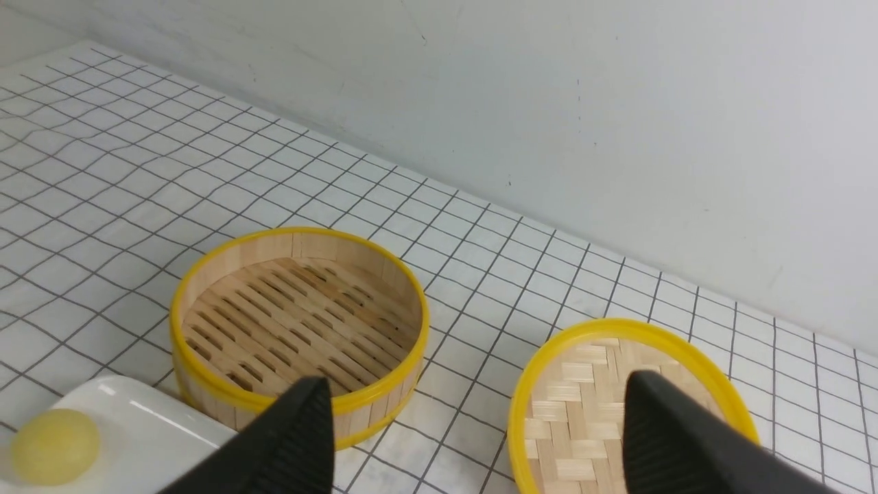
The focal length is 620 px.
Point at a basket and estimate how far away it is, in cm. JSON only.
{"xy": [298, 309], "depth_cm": 60.7}
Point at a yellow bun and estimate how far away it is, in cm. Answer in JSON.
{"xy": [53, 445], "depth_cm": 44.4}
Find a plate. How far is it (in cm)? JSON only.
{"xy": [136, 425], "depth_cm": 50.2}
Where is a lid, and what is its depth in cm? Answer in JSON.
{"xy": [583, 411], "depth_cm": 56.0}
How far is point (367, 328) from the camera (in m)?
0.60
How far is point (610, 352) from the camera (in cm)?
58.7
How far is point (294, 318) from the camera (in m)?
0.60
